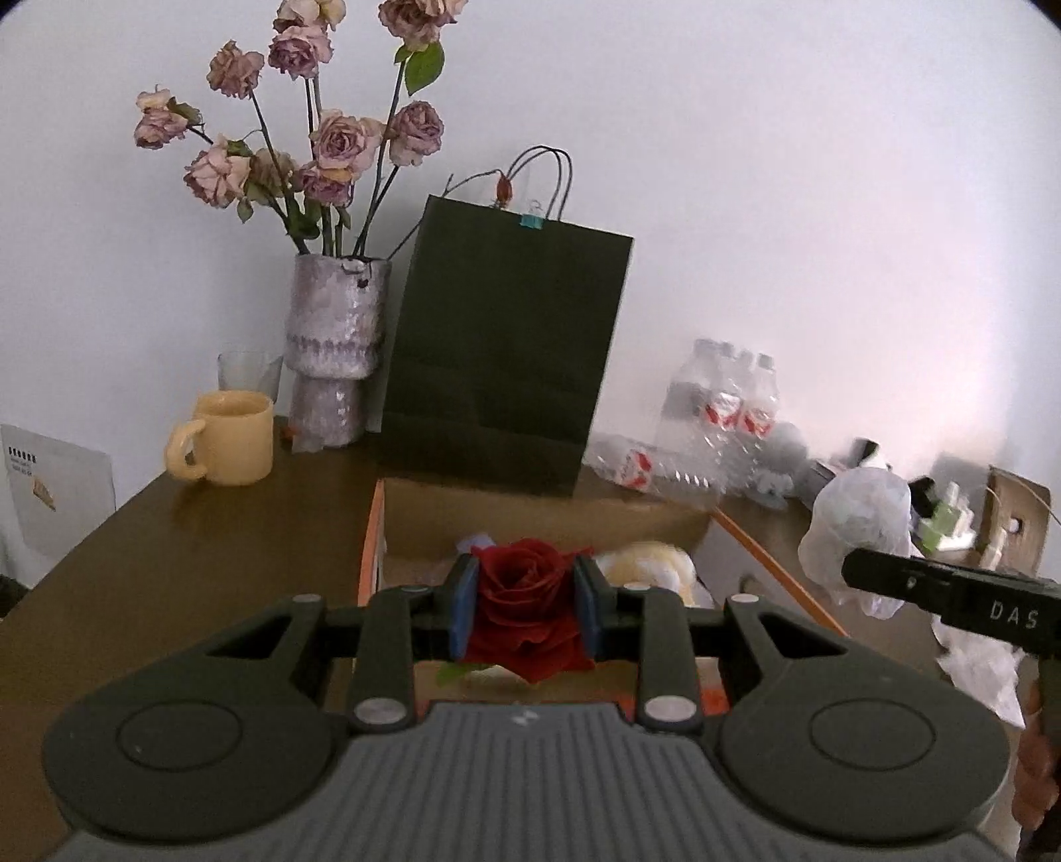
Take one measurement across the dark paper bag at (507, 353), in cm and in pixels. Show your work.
True size ≈ 25.2 cm
Endpoints: (397, 329), (603, 374)
Size in the image = √((603 - 397)² + (374 - 329)²) = 211 px
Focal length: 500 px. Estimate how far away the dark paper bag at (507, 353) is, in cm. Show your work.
Depth = focal length · true size / size in the image = 500 · 25.2 / 211 = 59.7 cm
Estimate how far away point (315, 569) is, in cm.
37.9
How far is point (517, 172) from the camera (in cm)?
60.0
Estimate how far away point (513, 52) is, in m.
0.538
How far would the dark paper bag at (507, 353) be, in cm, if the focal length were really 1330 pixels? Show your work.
Depth = focal length · true size / size in the image = 1330 · 25.2 / 211 = 158.8 cm
